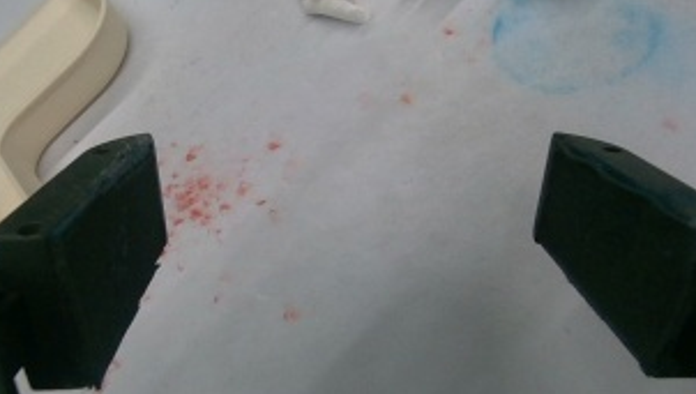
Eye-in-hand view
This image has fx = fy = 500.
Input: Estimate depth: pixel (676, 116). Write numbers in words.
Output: one hundred thirty-two millimetres
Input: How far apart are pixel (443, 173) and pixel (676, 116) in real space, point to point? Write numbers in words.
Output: sixty millimetres
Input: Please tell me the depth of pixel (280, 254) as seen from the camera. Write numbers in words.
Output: one hundred forty-six millimetres
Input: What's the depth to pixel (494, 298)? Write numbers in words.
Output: one hundred twenty-three millimetres
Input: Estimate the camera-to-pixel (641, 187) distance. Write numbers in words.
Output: seventy-seven millimetres
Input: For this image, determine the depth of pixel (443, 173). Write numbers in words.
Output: one hundred forty-three millimetres
